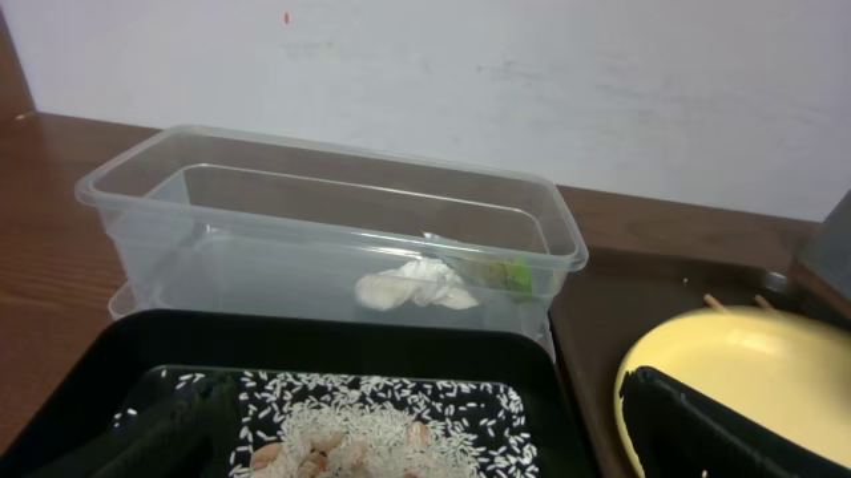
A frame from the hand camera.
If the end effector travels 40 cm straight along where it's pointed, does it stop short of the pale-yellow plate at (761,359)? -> Nope.
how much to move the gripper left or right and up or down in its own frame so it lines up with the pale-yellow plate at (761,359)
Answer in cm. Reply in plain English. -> Go 26.7 cm to the right and 16.5 cm down.
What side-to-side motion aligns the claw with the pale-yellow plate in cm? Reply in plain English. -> From here, 26.7 cm to the right.
